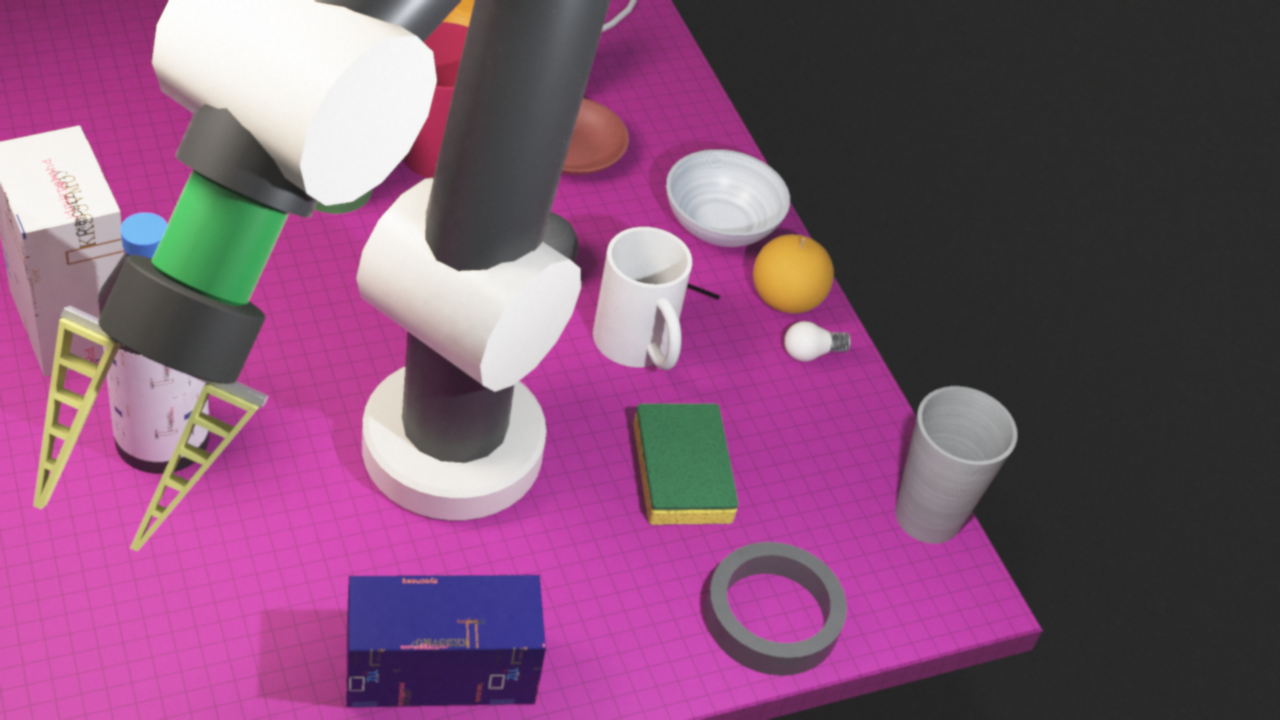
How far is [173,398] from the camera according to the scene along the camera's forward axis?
1253 millimetres

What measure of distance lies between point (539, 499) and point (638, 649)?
0.481 feet

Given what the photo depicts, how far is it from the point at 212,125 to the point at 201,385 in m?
0.360

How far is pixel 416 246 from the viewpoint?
3.889 feet

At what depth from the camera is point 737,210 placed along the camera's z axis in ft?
5.198

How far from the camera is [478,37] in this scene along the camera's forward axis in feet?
3.564

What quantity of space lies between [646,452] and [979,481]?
24.9 cm

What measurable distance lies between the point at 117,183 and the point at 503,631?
580mm

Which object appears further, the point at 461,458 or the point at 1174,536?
the point at 1174,536

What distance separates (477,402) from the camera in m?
1.263

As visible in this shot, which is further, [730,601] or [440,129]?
[440,129]

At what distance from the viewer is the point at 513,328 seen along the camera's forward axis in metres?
1.186

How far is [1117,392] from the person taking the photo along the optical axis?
8.977 ft

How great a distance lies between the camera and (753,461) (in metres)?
1.398

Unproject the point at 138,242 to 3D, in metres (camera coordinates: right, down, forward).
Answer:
(-0.327, -0.077, 1.163)

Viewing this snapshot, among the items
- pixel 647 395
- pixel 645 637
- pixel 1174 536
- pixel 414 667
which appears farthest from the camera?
pixel 1174 536

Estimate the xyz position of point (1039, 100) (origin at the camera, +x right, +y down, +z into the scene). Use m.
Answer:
(0.717, -0.465, 3.201)

